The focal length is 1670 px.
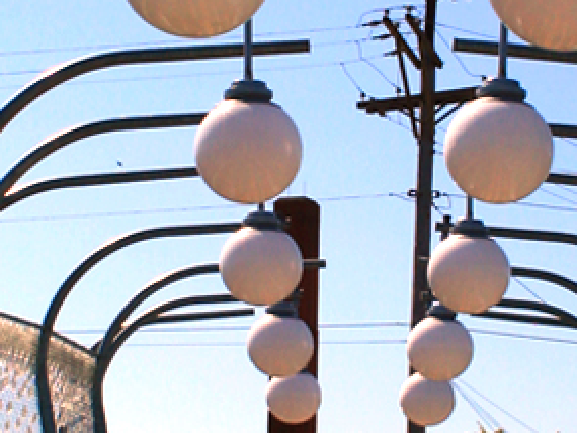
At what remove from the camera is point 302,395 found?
498 inches

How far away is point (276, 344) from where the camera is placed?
11.2m

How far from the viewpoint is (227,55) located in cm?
1039

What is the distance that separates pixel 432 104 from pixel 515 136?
838cm

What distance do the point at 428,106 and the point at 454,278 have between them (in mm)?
5988

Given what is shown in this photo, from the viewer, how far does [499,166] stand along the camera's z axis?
6513 millimetres

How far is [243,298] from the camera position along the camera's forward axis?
8563 millimetres

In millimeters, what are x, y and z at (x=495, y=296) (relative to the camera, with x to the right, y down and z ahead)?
(1109, 429, 8921)

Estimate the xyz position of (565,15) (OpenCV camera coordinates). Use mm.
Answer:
(749, -544, 4489)

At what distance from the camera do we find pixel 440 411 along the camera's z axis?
12593 mm

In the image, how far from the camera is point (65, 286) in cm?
1512

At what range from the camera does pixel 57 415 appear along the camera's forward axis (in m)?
16.2

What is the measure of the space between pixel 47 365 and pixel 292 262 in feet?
24.2

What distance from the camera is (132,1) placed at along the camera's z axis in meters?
4.60

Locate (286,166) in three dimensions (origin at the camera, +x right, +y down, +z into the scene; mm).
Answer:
(-7, -201, 6790)
